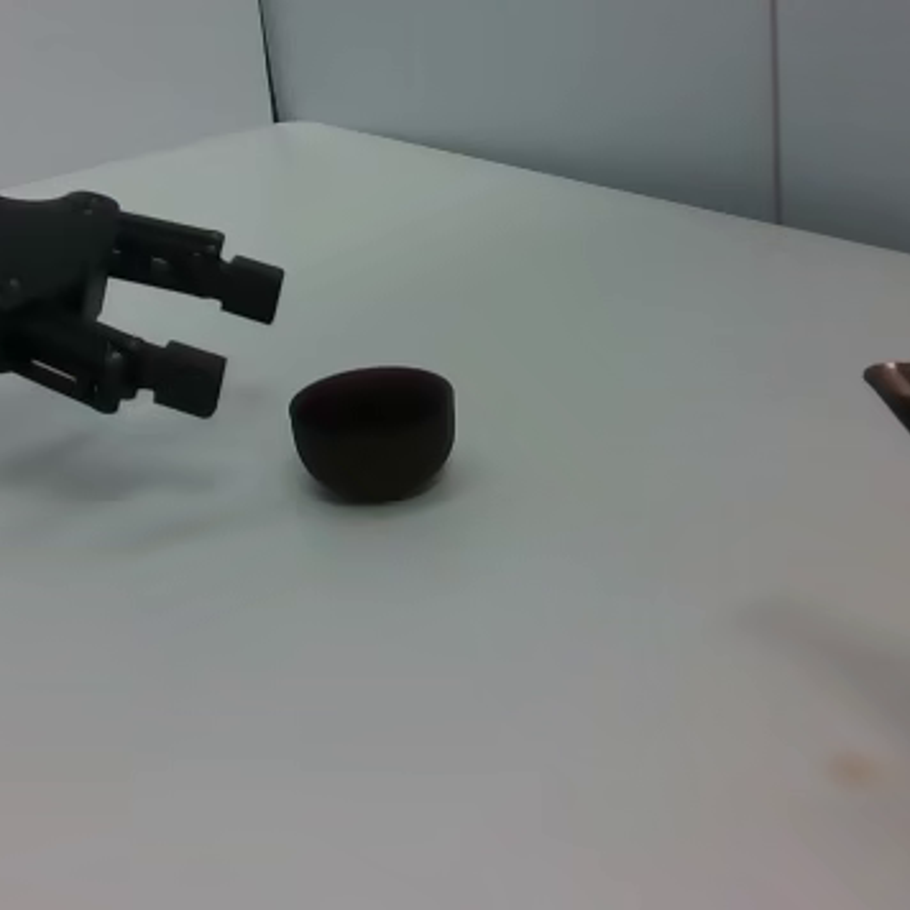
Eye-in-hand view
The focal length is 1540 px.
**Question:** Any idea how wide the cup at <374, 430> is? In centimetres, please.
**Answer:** 4.8 centimetres or so.

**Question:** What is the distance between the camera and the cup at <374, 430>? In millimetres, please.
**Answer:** It's about 460 millimetres away.

